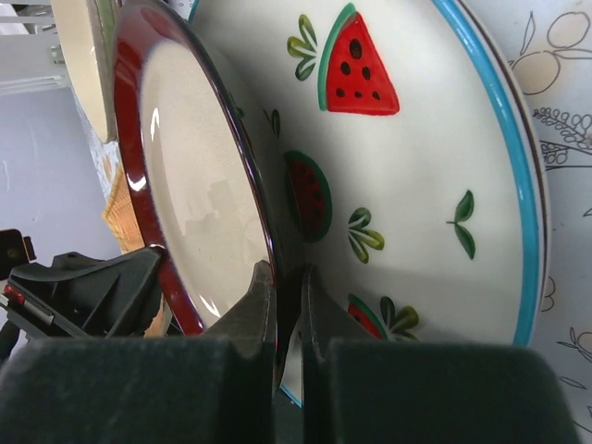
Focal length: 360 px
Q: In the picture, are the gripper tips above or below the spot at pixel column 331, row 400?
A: above
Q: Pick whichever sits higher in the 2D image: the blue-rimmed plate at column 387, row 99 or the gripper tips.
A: the blue-rimmed plate at column 387, row 99
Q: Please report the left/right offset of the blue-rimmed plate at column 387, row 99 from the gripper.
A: right 0.029 m
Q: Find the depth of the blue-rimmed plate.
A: approx. 0.109 m
